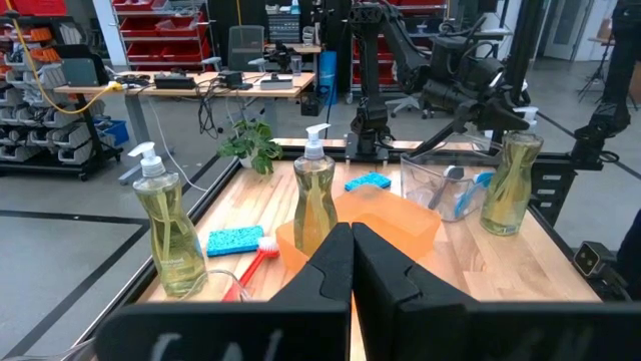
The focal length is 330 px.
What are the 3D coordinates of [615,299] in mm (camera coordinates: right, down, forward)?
(444, 176, 487)

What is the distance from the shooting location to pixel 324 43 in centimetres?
435.9

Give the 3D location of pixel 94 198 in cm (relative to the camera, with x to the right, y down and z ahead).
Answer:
(-174.9, 11.1, 245.8)

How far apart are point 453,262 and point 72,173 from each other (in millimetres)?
3178

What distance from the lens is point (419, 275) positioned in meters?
0.070

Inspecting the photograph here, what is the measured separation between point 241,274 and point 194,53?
15.384 ft

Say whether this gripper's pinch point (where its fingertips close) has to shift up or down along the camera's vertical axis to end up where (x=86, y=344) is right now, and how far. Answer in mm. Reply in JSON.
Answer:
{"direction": "down", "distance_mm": 194}

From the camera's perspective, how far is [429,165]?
919mm

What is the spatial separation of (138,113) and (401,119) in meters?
2.686

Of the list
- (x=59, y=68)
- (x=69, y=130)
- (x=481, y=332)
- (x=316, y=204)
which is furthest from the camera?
(x=69, y=130)

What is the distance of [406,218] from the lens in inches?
24.00

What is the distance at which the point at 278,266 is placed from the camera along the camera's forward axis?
1.875ft

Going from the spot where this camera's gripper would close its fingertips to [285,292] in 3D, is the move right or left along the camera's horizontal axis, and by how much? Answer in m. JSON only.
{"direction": "left", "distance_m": 0.017}

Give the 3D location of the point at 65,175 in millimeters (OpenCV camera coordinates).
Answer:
(-2226, -65, 2770)

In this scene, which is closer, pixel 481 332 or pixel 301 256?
pixel 481 332

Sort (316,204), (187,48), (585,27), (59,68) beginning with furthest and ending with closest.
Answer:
(585,27), (187,48), (59,68), (316,204)

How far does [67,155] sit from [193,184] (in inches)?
42.08

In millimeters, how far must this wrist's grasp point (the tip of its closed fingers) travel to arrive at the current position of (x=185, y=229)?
438

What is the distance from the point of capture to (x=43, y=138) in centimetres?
258.3

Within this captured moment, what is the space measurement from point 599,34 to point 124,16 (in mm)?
7026

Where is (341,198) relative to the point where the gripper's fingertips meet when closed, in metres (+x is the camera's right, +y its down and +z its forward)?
(0.026, 0.011, 0.557)

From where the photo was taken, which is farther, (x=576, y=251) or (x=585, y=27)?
(x=585, y=27)

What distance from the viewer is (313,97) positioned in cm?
235.9

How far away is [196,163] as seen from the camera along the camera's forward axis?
2.938 m

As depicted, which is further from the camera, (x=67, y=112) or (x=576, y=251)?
(x=67, y=112)

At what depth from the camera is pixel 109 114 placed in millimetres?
3547

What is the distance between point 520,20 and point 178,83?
204.5cm
